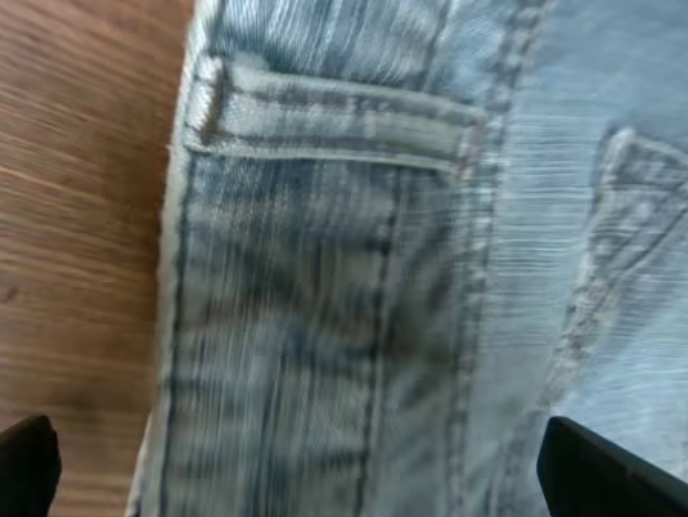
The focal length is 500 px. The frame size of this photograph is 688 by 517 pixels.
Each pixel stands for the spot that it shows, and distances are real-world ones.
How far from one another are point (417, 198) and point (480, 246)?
0.027 meters

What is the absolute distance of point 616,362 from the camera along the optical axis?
18.7 cm

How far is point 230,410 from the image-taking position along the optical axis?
12.6 cm

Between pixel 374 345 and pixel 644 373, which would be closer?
pixel 374 345

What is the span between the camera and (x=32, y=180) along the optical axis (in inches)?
3.67

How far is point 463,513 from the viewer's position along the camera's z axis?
0.173 meters

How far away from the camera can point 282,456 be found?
0.136 metres

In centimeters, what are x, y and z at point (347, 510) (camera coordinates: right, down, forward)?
(0.1, 7.7, 15.0)

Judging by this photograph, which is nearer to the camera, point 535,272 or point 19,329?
point 19,329

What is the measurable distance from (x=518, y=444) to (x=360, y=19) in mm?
145

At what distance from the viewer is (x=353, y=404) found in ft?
0.466

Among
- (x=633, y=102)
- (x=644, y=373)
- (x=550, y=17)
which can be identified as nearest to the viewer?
(x=550, y=17)

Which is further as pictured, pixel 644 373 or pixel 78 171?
pixel 644 373

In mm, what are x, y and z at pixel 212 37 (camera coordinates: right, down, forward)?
(-27, -45, 100)

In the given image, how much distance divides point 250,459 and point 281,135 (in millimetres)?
85

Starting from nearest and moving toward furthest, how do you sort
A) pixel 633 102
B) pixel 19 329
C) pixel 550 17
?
pixel 19 329 < pixel 550 17 < pixel 633 102

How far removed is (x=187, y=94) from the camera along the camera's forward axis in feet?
0.332

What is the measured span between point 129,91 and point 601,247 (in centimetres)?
14.8

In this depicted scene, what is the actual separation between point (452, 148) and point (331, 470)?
0.317ft

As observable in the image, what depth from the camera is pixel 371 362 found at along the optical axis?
14.1 cm

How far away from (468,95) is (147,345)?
0.330ft

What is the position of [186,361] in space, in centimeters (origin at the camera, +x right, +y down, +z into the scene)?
(-3.8, 2.5, 11.8)

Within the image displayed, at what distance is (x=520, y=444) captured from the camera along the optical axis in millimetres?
175
